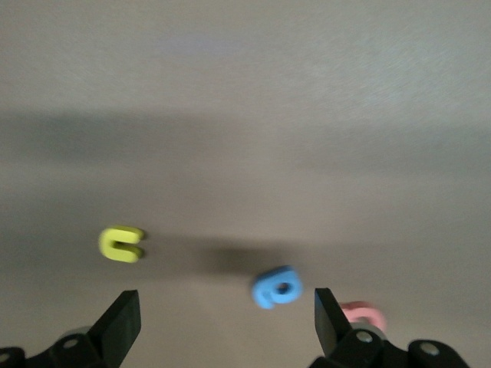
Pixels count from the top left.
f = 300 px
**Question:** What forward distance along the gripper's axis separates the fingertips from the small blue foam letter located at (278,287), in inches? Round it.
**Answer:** 2 in

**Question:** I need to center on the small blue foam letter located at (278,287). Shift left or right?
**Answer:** right

